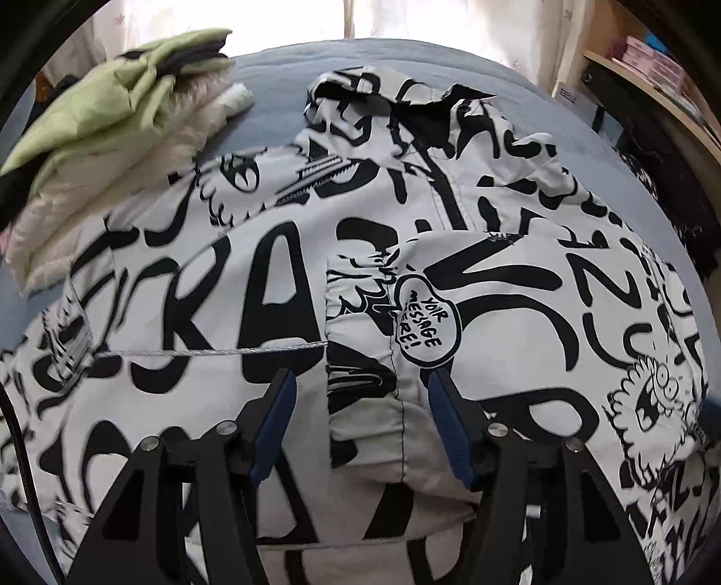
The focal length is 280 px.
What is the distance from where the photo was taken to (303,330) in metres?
0.144

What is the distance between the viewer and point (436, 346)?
135 millimetres

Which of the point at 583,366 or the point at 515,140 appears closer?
the point at 583,366

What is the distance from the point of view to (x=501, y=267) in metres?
0.160

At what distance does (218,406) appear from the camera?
0.120 meters

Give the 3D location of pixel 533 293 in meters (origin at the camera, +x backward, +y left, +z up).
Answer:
(-0.152, -0.111, 0.008)

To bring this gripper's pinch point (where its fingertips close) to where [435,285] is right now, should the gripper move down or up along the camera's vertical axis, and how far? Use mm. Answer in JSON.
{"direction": "up", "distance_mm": 47}

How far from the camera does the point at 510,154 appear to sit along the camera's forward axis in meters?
0.194

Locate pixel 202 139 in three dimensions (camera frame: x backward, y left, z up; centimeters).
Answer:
(-21.0, 15.9, 16.9)

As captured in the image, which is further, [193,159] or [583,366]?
[193,159]

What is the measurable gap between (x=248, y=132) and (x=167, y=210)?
0.506ft

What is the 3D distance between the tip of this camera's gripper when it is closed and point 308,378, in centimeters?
2.4

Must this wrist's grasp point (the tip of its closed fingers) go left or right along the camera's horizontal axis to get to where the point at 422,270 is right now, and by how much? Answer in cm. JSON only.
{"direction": "right", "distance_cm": 3.7}

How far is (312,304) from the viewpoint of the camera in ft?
0.494

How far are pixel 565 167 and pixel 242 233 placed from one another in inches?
15.16

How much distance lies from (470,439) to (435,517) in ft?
0.186

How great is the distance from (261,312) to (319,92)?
0.818ft

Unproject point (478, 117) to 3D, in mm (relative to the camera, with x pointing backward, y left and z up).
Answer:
(-208, -117, 186)

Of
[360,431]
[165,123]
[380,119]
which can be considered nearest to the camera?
[360,431]

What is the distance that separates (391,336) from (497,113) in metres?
0.276

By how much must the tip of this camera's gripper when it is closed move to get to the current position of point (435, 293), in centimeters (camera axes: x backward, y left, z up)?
(-2.0, -4.3, 4.2)

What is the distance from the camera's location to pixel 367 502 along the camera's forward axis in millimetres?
100

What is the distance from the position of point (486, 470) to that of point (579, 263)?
19.2cm

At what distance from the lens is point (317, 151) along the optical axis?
0.196 m

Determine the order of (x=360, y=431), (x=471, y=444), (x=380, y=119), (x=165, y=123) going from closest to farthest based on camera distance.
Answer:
(x=471, y=444)
(x=360, y=431)
(x=165, y=123)
(x=380, y=119)

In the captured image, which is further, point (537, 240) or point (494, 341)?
point (537, 240)

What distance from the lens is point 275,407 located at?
9.1cm
